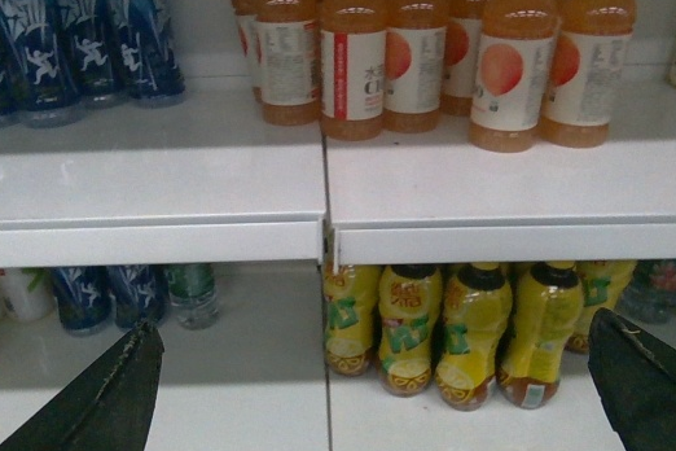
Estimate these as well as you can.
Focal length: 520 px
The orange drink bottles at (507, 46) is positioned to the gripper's right.
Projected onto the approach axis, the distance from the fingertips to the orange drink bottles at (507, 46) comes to 39 cm.
